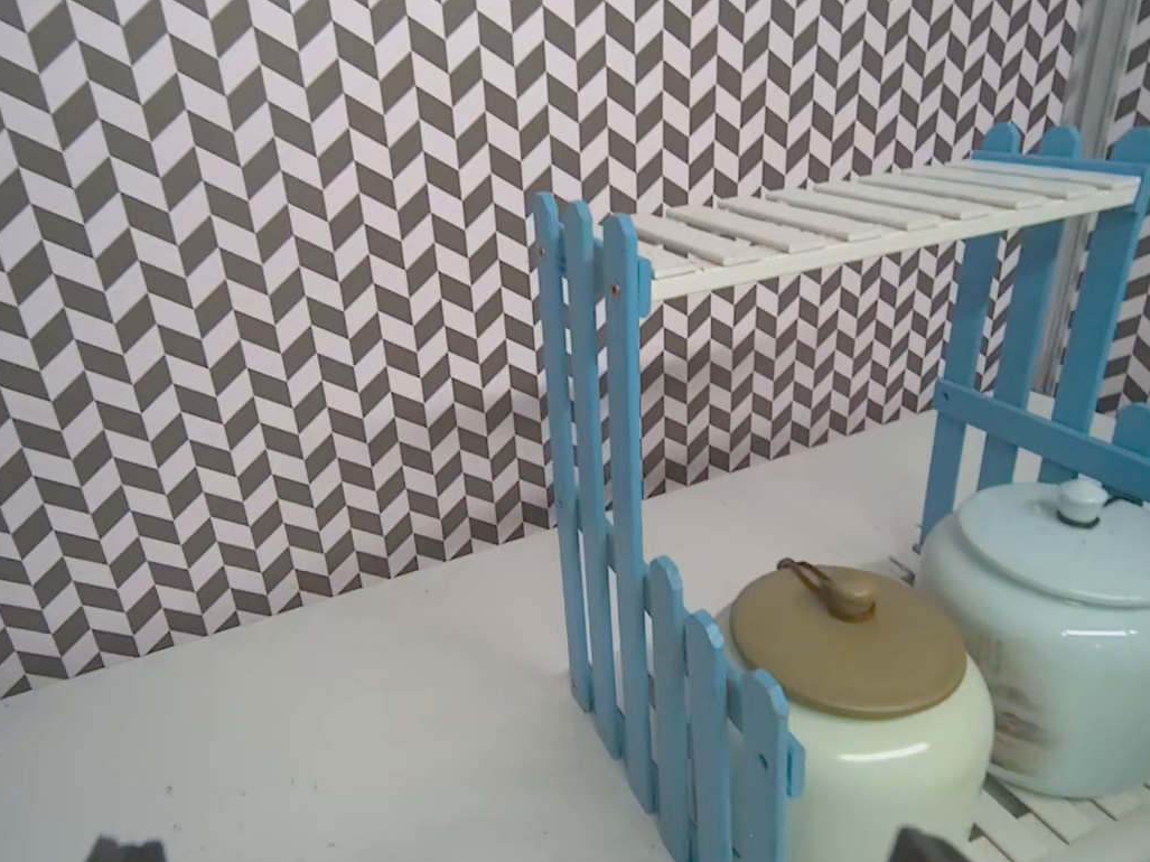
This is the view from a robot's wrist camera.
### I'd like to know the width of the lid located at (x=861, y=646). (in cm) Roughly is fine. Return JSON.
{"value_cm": 7}

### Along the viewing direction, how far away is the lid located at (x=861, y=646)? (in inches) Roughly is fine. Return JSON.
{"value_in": 13}

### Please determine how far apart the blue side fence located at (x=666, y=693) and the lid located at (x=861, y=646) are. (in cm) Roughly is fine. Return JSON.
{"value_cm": 9}

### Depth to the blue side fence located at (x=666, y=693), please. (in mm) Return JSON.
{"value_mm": 341}

